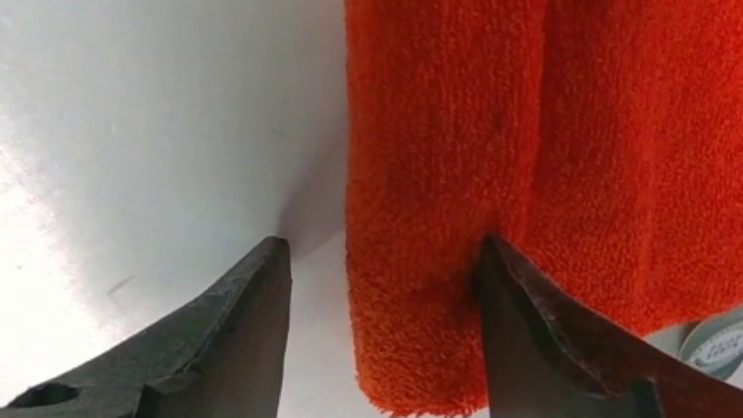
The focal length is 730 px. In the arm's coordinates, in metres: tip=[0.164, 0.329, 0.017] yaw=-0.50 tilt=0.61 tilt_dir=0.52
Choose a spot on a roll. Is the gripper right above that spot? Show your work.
Roll: pixel (415, 320)
Where the gripper would land: (384, 248)
Offset right in the picture ≈ 0.002 m
Offset up in the picture ≈ -0.009 m
Picture right, in the arm's axes = (cos(yaw), sin(yaw)) = (cos(-0.50), sin(-0.50)) = (0.878, -0.479)
Picture up, in the arm's axes = (-sin(yaw), cos(yaw)) = (0.479, 0.878)
Move = offset right · picture right + offset up · picture up = 0.002 · (0.878, -0.479) + (-0.009) · (0.479, 0.878) = (-0.003, -0.009) m
Goal = tip + move = (0.164, 0.329) + (-0.003, -0.009) = (0.161, 0.320) m
Distance to move = √((-0.003)² + (-0.009)²) = 0.009 m
Lined up (within 0.02 m)? 0.009 < 0.02, so yes
